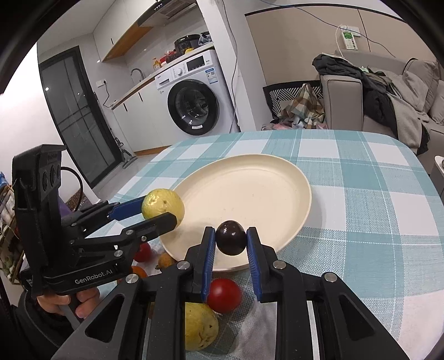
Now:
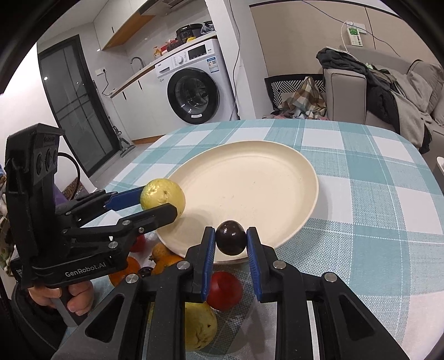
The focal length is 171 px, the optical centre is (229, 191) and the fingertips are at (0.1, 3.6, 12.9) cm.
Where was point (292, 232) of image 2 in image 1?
[288, 239]
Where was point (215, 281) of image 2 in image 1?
[215, 286]
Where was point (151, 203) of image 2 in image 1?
[152, 212]
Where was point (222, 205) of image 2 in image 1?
[223, 216]
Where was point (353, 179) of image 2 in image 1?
[347, 188]
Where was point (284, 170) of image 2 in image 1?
[281, 181]
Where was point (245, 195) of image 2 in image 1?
[245, 207]
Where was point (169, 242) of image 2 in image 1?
[174, 252]
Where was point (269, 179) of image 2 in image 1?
[266, 190]
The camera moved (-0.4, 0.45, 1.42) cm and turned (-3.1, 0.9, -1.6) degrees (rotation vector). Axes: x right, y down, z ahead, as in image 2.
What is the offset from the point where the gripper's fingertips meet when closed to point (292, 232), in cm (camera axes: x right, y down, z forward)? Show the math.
Match in image 1: (288, 239)
Lens distortion: small
With the camera's turn undone = (288, 239) rotated by (3.1, -0.9, 1.6) degrees = (283, 230)
Shift in x = 283 - 292 = -9 px, too small to triangulate
Depth: about 12.6 cm
Right of the camera: about 4.9 cm
Down from the camera: about 3.2 cm
From the fingertips = (right, down, depth) - fingertips = (4.9, 3.2, 12.6) - (0.1, 3.6, 12.9) = (4.8, -0.4, -0.3) cm
Between the fingers? maybe
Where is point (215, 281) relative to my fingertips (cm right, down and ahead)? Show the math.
Match in image 1: (215, 286)
Lens distortion: too large to triangulate
Depth: about 11.2 cm
Right of the camera: about -1.1 cm
Down from the camera: about 6.6 cm
From the fingertips = (right, down, depth) - fingertips = (-1.1, 6.6, 11.2) - (0.1, 3.6, 12.9) = (-1.2, 3.0, -1.7) cm
Between the fingers? no
